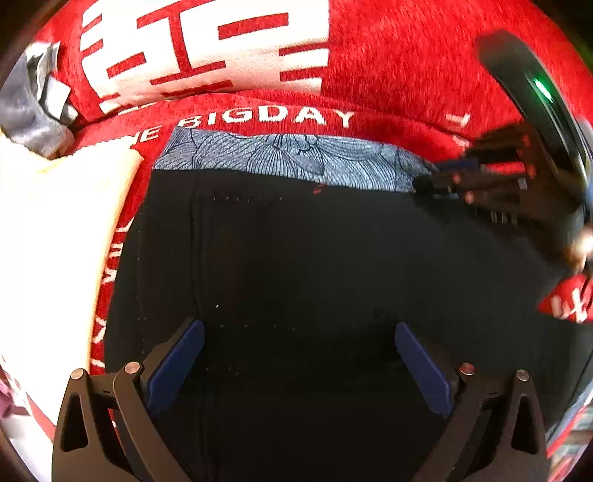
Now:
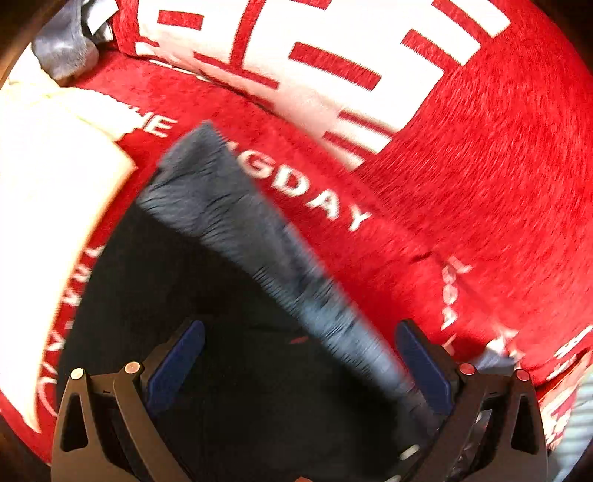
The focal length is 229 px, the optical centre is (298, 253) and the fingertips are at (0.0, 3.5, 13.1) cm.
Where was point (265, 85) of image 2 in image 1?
[215, 69]
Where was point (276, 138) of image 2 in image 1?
[246, 99]
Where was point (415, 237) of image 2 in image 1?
[405, 114]
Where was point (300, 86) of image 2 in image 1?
[239, 52]
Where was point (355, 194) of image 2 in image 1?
[334, 107]
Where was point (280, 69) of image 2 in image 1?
[219, 51]
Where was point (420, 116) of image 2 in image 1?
[334, 19]
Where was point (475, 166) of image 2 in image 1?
[399, 26]
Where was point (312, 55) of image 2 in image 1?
[234, 28]
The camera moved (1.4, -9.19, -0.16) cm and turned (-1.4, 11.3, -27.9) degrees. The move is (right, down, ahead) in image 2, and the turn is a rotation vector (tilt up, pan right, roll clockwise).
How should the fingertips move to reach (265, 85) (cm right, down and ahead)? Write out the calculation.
Same point in image 1: (215, 69)
Lens distortion: too large to triangulate
Depth ≈ 18.8 cm
Right of the camera ≈ -3.4 cm
Down from the camera ≈ -17.3 cm
From the fingertips = (right, down, depth) - fingertips = (-3.4, -17.3, 18.8) - (0.0, 3.5, 13.1) = (-3.4, -20.8, 5.7) cm
Between the fingers? no
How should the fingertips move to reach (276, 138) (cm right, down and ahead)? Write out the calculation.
Same point in image 1: (246, 99)
Lens distortion: too large to triangulate
Depth ≈ 21.3 cm
Right of the camera ≈ -2.2 cm
Down from the camera ≈ -11.8 cm
From the fingertips = (right, down, depth) - fingertips = (-2.2, -11.8, 21.3) - (0.0, 3.5, 13.1) = (-2.2, -15.3, 8.2) cm
Between the fingers? no
